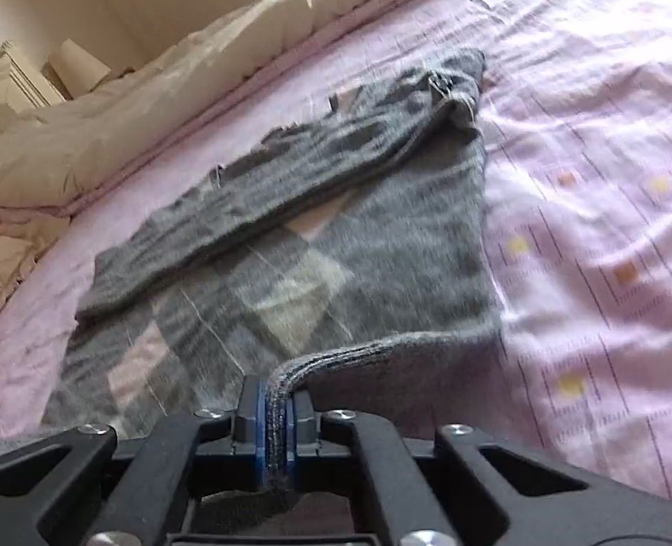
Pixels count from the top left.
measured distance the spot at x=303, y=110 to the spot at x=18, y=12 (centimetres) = 203
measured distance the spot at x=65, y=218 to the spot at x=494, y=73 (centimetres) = 98
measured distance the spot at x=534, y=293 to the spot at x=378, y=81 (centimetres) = 37
